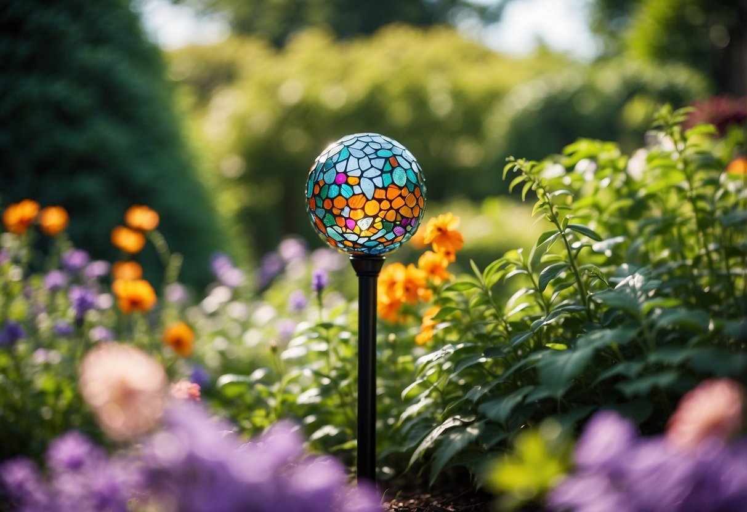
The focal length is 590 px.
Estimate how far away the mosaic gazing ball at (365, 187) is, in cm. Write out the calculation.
Opposite edges: (365, 133), (365, 254)
True size ~ 28.1 cm
Size in the image = 254 - 133 = 121 px
Depth = focal length * true size / size in the image = 590 * 28.1 / 121 = 137.0 cm
